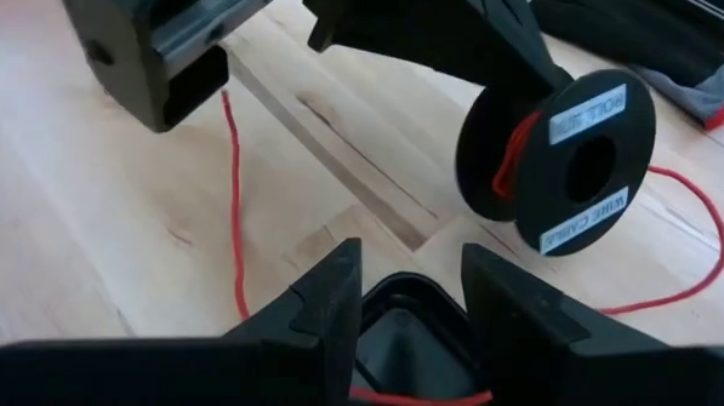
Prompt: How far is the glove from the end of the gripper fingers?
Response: ~26.5 cm

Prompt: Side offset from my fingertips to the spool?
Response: right by 6.4 cm

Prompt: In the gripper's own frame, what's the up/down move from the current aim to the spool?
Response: up by 1.7 cm

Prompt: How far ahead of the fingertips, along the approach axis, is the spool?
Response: ~4.0 cm

